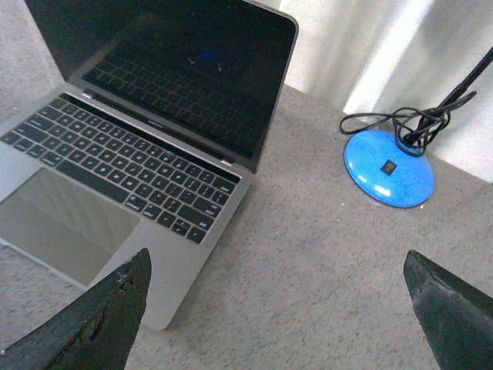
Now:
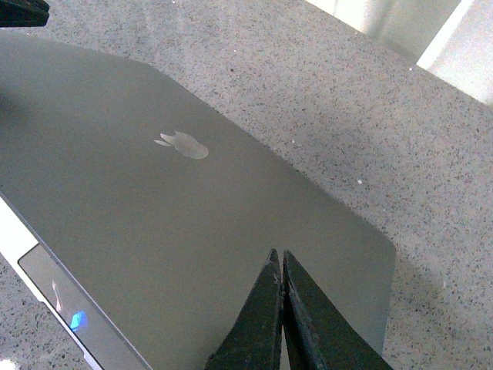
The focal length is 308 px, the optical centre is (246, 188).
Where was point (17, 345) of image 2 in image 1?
out of view
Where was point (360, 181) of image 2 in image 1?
hidden
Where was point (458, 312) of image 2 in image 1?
[297, 205]
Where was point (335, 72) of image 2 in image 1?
hidden
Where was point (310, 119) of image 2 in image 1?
hidden
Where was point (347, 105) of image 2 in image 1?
hidden
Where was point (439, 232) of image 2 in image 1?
[283, 165]
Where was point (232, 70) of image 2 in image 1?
hidden
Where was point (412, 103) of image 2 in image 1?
hidden
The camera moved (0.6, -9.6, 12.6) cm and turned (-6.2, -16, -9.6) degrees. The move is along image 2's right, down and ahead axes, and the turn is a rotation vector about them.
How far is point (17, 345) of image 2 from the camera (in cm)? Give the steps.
Match in image 1: out of view, so can't triangulate
Depth: about 21.6 cm
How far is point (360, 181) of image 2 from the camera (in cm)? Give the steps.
Match in image 1: hidden, so can't triangulate
Depth: about 28.5 cm
